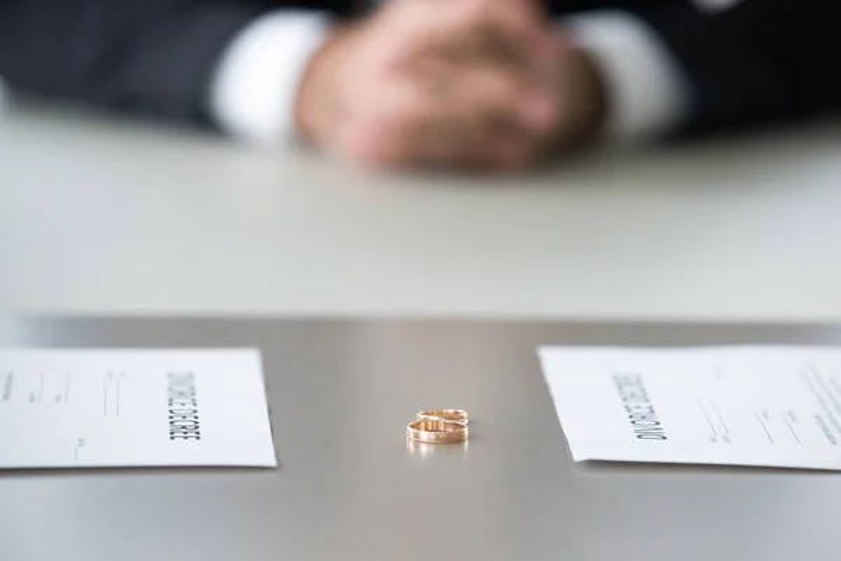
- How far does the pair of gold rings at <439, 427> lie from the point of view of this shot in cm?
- 78.7 cm
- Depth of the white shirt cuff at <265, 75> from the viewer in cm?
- 130.0 cm
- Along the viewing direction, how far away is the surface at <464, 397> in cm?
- 81.5 cm
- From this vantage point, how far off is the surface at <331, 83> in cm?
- 128.8 cm
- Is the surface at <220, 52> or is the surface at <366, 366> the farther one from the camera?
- the surface at <220, 52>
